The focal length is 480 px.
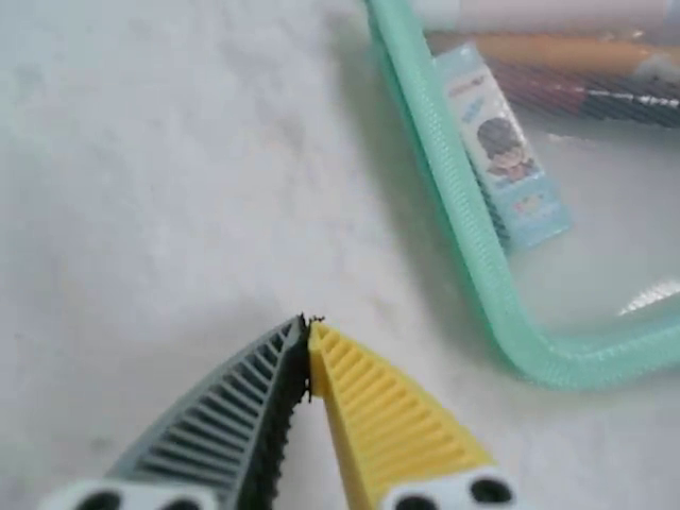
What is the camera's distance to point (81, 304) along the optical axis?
165mm

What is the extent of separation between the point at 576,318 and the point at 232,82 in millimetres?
141

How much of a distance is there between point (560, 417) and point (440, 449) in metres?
0.071

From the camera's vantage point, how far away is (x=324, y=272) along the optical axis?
0.512ft

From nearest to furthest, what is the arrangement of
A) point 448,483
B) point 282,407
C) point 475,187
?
point 448,483 → point 282,407 → point 475,187

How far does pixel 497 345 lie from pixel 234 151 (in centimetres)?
11.0

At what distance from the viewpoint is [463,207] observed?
141 millimetres

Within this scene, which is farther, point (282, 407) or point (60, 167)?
point (60, 167)

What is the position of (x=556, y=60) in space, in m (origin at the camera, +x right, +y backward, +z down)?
(0.069, -0.156, -0.063)

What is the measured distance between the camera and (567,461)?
0.455ft

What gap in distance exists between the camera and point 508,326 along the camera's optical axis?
0.440 feet

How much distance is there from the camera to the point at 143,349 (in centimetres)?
15.8

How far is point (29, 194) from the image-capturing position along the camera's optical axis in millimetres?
175

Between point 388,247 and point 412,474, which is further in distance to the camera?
point 388,247

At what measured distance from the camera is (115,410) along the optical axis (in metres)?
0.155

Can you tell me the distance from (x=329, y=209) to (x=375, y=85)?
0.155 ft

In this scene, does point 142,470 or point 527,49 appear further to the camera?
point 527,49

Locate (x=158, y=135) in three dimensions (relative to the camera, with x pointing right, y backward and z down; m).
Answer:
(-0.066, -0.175, -0.044)

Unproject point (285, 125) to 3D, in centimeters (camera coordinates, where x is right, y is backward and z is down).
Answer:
(-2.0, -17.0, -4.6)

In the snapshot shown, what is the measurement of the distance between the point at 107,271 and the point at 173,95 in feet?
0.224

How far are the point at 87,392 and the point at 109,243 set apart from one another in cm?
5.0

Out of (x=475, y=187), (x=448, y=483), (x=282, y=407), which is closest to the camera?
(x=448, y=483)

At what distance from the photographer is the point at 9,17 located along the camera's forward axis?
191mm
